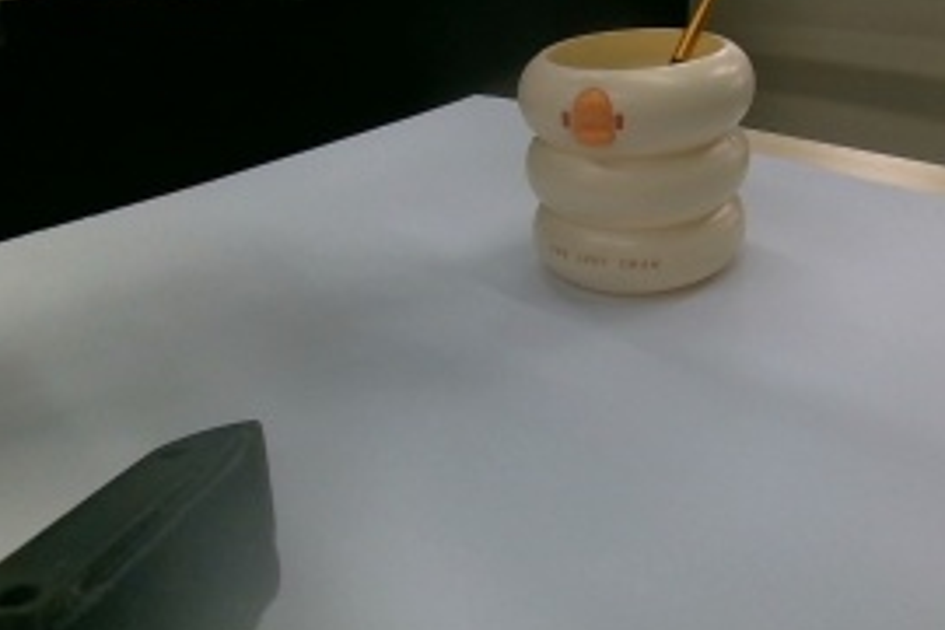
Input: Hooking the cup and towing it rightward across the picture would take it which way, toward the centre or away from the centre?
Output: away from the centre
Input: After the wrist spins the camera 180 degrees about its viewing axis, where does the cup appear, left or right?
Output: left
